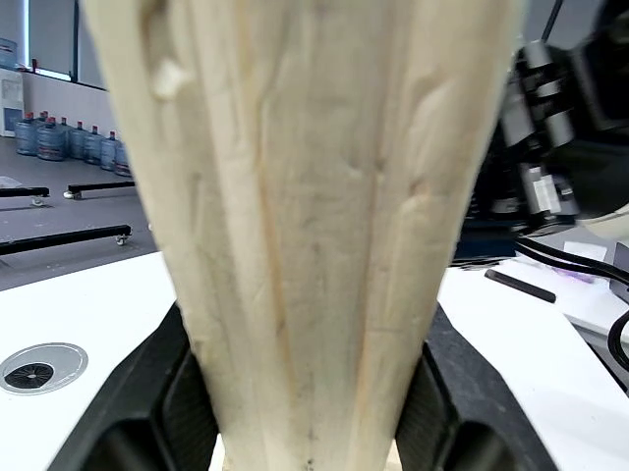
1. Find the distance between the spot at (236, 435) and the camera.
2.6 in
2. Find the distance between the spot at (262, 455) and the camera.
2.9 in
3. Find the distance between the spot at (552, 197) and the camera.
4.5 in
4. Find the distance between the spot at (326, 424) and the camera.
2.5 in
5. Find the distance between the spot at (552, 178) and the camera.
4.5 in
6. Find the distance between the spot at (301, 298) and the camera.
2.0 in
